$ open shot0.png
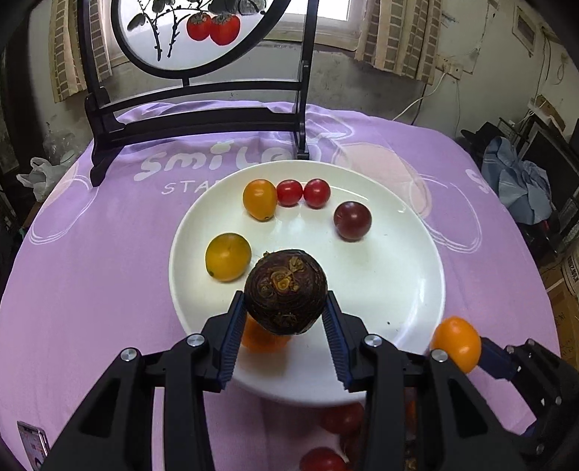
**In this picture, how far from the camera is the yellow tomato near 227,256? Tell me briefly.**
The yellow tomato near 227,256 sits 17.5 centimetres from the camera.

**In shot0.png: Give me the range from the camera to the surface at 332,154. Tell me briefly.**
The camera depth at the surface at 332,154 is 33.9 centimetres.

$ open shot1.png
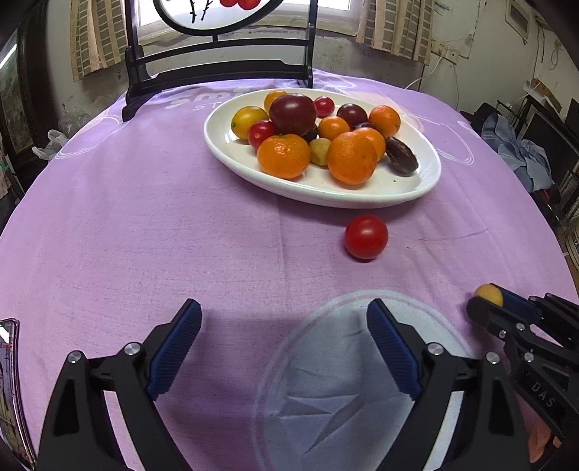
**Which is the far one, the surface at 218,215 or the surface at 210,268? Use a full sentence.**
In this photo, of the surface at 218,215 and the surface at 210,268, the more distant one is the surface at 218,215.

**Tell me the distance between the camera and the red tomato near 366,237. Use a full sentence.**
The red tomato near 366,237 is at a depth of 13.9 centimetres.

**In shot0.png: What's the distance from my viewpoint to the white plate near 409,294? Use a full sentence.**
The picture puts the white plate near 409,294 at a depth of 19.8 centimetres.

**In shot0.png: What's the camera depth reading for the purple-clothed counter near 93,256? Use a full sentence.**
The purple-clothed counter near 93,256 lies at roughly 19.1 centimetres from the camera.

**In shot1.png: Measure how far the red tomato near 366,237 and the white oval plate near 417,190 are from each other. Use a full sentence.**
A straight line from the red tomato near 366,237 to the white oval plate near 417,190 would be 6.2 centimetres long.

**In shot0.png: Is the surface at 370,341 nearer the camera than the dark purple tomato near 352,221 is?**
Yes.

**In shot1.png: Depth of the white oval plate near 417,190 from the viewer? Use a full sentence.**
The white oval plate near 417,190 appears at a camera distance of 15.2 centimetres.

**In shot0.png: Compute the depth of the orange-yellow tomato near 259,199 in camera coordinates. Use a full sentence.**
Measured from the camera, the orange-yellow tomato near 259,199 is 22.5 centimetres away.

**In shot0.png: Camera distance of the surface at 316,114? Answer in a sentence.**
The distance from the camera to the surface at 316,114 comes out to 40.9 centimetres.

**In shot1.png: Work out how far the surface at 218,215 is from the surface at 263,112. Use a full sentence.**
The distance from the surface at 218,215 to the surface at 263,112 is 12.0 centimetres.

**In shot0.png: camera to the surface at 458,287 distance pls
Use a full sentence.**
The distance from the camera to the surface at 458,287 is 21.3 centimetres.

